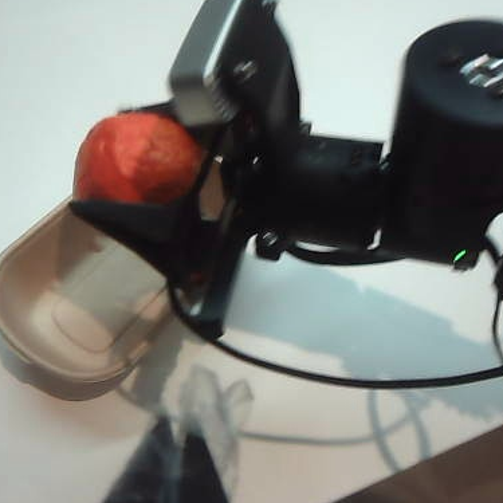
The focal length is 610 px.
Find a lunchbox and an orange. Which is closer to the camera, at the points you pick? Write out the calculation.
Lunchbox: pixel (55, 323), depth: about 41.7 cm
Orange: pixel (136, 158), depth: about 31.6 cm
Depths: 31.6 < 41.7
Closer to the camera: orange
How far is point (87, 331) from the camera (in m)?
0.418
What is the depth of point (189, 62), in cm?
24.5
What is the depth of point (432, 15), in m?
0.626
